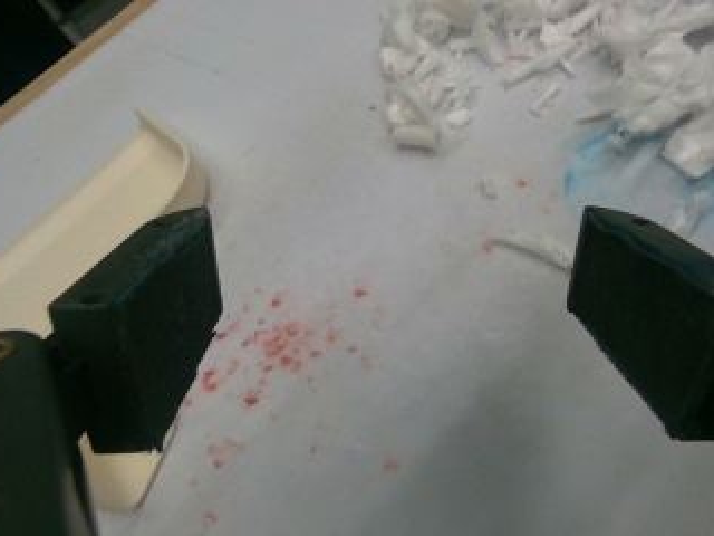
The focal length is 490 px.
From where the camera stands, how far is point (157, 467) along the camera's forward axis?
158 millimetres

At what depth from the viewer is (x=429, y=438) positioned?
0.441 ft

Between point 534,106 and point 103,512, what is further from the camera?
point 534,106

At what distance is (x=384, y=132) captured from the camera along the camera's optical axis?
209 mm

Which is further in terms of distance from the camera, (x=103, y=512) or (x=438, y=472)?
(x=103, y=512)

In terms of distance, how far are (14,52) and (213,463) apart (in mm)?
1720

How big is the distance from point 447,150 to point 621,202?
0.067m

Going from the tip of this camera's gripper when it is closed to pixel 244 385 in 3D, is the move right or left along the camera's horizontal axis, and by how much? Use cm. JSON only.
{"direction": "left", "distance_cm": 4.6}

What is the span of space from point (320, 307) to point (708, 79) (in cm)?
14.6

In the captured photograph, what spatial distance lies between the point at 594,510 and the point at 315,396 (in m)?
0.082

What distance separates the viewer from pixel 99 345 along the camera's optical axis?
0.231 feet

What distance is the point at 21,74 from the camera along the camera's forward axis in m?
1.455

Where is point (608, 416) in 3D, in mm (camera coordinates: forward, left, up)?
(122, -64, -38)

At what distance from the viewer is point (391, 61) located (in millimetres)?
230

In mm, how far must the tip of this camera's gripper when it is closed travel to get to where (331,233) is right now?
83

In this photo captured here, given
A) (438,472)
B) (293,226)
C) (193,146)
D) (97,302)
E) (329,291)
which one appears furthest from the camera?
(193,146)

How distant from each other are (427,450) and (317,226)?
0.314 feet

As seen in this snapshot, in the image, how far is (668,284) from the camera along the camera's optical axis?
78 mm

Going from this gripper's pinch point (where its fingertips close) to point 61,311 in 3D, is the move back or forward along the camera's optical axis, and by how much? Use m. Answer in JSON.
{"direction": "back", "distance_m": 0.038}

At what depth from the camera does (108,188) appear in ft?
0.840

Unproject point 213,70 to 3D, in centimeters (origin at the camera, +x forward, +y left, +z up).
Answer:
(29.3, 8.6, 11.9)

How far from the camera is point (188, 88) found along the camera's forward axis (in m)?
0.290

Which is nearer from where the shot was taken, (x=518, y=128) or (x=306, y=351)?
(x=306, y=351)

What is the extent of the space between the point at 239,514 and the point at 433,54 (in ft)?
0.662

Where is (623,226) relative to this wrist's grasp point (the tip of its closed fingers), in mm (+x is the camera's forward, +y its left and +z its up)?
(-17, -43, 3)

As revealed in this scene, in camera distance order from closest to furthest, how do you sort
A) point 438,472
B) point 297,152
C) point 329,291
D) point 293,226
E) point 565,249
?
1. point 438,472
2. point 565,249
3. point 329,291
4. point 293,226
5. point 297,152

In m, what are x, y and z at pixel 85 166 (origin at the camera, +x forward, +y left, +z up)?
(0.282, 0.156, 0.058)
